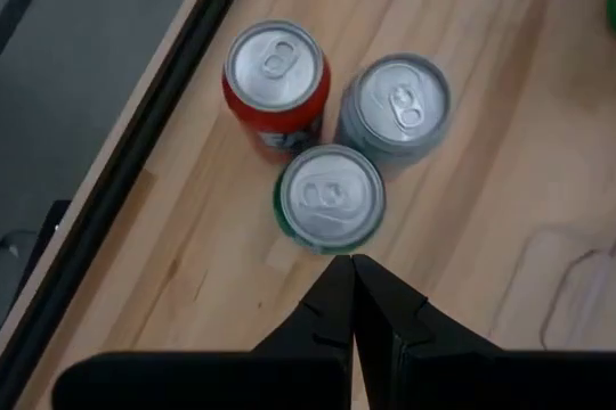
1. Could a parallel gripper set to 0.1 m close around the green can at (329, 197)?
Yes
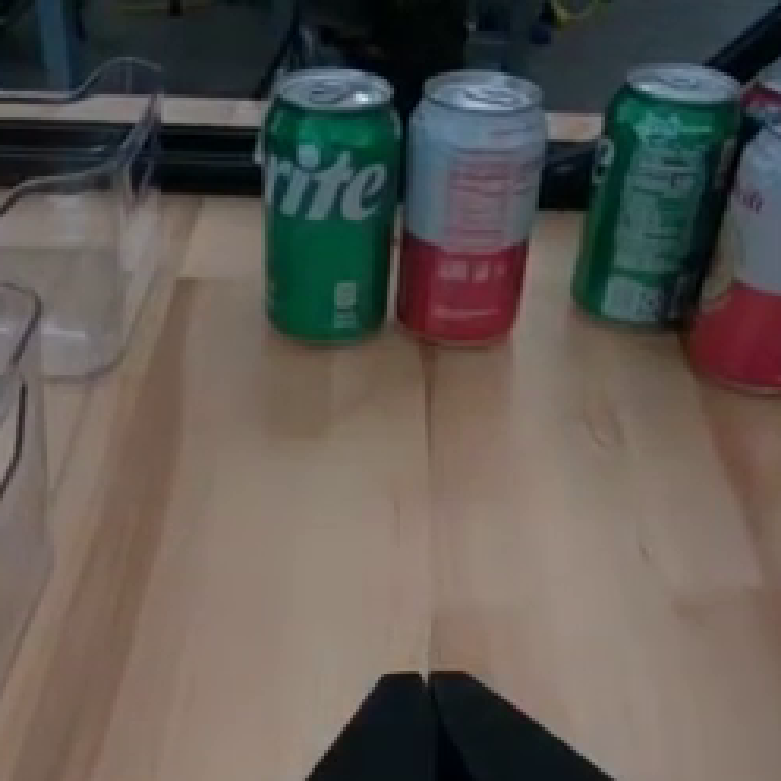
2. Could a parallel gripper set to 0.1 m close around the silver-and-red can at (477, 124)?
Yes
